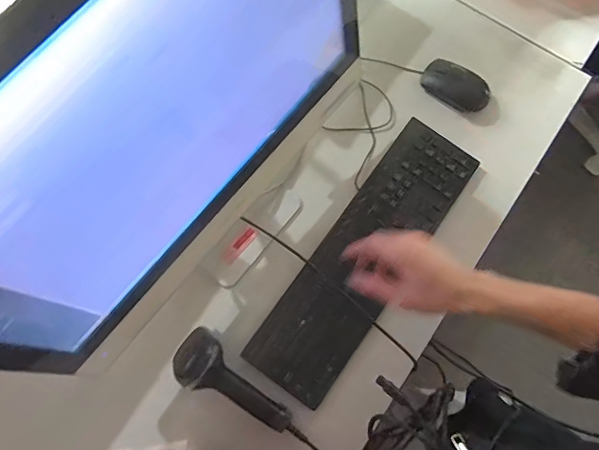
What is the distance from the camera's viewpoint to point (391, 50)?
2.410 ft

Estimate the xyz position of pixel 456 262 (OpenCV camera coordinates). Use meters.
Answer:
(0.180, 0.043, 0.504)

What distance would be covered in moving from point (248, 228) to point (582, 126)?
4.481ft

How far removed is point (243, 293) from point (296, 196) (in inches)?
6.62

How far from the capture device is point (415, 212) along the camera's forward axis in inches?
25.95

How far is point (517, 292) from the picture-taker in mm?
481

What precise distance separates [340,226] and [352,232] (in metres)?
0.020

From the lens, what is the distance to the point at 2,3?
5.194ft

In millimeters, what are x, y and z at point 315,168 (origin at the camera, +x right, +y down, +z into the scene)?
(26, -90, 692)

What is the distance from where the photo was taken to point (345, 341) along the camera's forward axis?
0.613 meters

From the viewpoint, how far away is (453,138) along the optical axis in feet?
2.269

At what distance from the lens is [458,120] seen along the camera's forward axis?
27.84 inches

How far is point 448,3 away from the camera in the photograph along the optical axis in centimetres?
76.3

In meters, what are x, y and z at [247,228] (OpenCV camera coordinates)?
(-0.078, 0.005, 0.650)

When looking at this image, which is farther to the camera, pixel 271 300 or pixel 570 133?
pixel 570 133

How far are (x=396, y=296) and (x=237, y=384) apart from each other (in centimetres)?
23.7

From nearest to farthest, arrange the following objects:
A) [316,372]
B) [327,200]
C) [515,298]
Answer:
[515,298]
[316,372]
[327,200]

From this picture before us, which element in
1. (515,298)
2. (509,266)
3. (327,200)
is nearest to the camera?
(515,298)

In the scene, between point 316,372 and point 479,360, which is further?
point 479,360

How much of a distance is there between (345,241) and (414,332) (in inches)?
6.24

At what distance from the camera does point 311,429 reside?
0.588 m

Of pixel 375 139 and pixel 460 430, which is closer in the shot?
pixel 460 430

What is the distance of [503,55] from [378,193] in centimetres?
33.6
